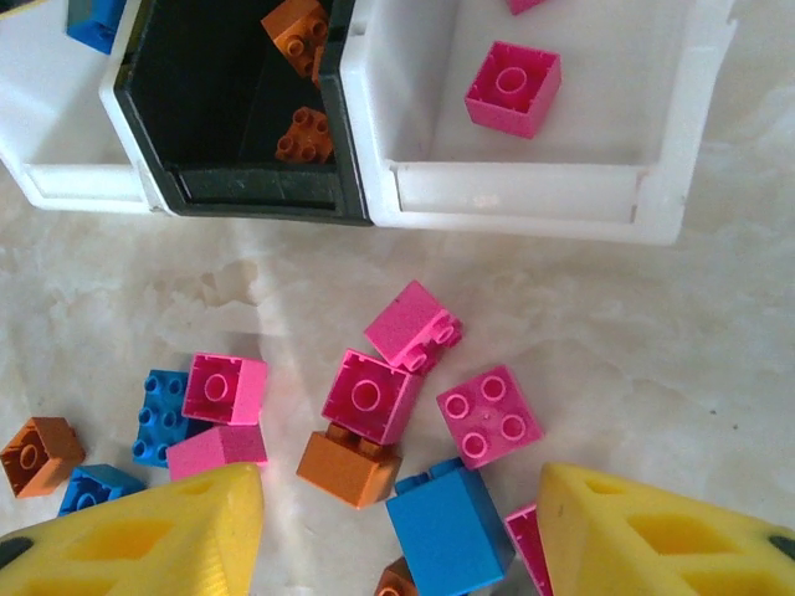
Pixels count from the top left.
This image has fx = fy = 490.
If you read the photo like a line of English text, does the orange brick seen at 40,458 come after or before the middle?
before
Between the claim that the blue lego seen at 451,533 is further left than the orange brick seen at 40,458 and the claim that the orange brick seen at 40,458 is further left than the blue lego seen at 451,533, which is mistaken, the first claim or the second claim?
the first claim
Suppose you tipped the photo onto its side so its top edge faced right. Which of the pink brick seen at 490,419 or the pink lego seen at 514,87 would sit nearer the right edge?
the pink lego
